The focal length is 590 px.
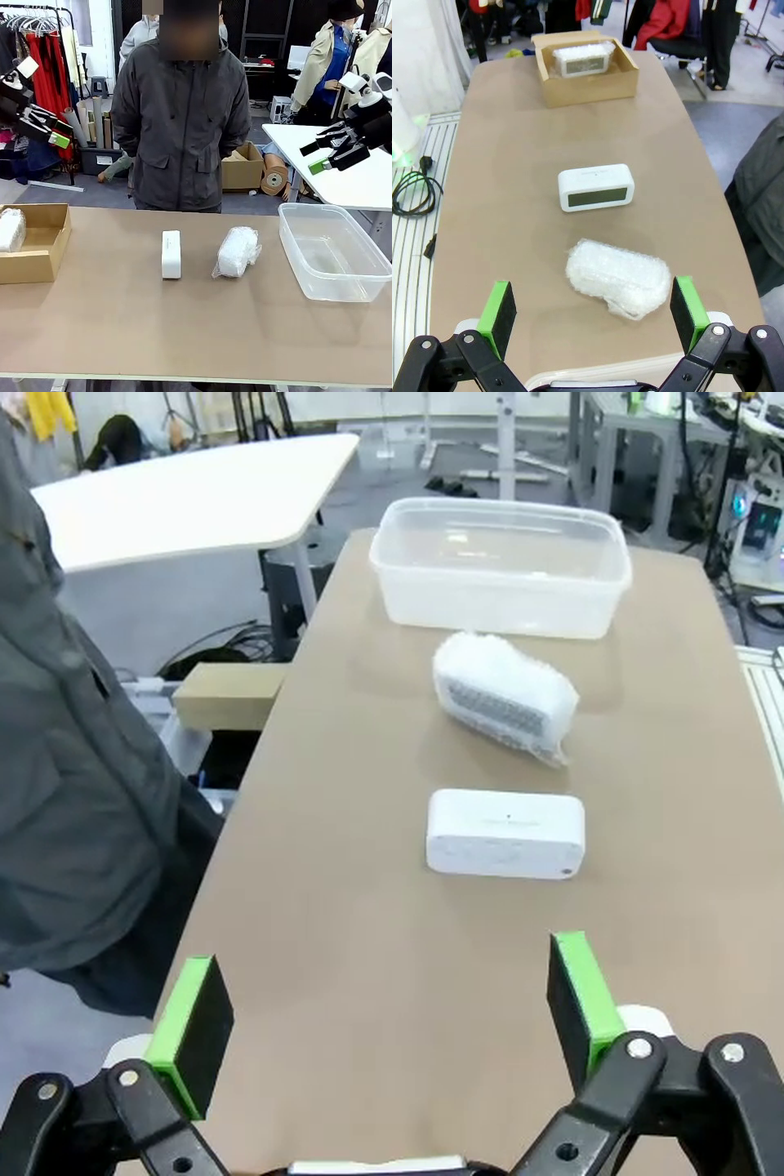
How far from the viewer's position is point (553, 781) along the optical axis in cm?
59.9

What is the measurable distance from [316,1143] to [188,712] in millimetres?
1552

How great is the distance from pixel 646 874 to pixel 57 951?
24.52 inches

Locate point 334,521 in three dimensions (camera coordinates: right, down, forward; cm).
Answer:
(-29.8, -136.9, 289.1)

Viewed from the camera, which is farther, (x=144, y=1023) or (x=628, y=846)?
(x=144, y=1023)

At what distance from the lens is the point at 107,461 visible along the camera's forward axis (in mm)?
3574

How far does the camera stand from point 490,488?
10.034 feet

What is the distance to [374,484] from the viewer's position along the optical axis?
10.411ft

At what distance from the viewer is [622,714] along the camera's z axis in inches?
25.70

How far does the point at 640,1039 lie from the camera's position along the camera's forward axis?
9.2 centimetres

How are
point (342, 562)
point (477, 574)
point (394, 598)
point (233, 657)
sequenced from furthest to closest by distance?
point (233, 657) → point (342, 562) → point (394, 598) → point (477, 574)

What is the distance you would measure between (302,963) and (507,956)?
0.577ft

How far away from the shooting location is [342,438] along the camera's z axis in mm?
1308

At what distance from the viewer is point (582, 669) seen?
70.2 centimetres

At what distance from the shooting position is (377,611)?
0.802 meters

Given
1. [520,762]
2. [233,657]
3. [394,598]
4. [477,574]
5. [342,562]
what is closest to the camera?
[520,762]

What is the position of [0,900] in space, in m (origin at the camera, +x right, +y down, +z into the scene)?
(-0.390, 0.115, 0.496)

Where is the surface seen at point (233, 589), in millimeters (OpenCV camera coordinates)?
(-728, -900, 2568)

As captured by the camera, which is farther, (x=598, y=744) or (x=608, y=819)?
(x=598, y=744)

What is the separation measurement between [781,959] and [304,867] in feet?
1.524

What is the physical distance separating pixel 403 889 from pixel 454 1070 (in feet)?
0.561

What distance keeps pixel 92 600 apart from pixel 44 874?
2.678 meters

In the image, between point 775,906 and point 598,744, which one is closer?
point 775,906
